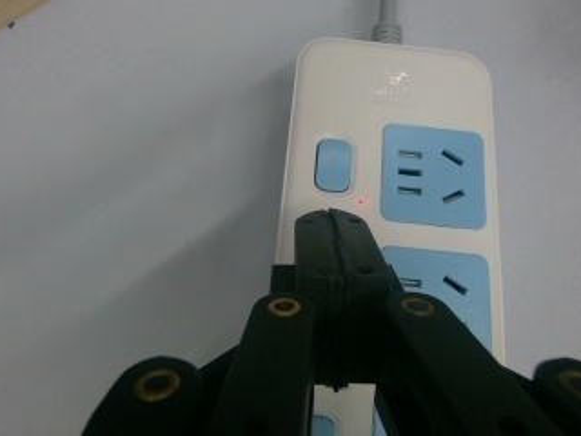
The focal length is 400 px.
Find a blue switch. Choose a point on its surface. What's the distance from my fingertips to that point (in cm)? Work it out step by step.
Where the fingertips would meet: pixel (324, 244), depth ≈ 11.4 cm
Blue switch: pixel (333, 164), depth ≈ 12.7 cm
Forward = object depth - fingertip depth = 12.7 - 11.4 = 1.3 cm
Right of the fingertips ≈ 0.4 cm
Down from the fingertips ≈ -2.5 cm
Total distance = √(forward² + right² + down²) = √(1.3² + 0.4² + (-2.5)²) = 2.8 cm
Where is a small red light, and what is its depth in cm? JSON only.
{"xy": [360, 200], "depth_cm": 12.4}
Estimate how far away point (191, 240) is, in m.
0.149
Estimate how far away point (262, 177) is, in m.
0.156
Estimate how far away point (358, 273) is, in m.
0.077
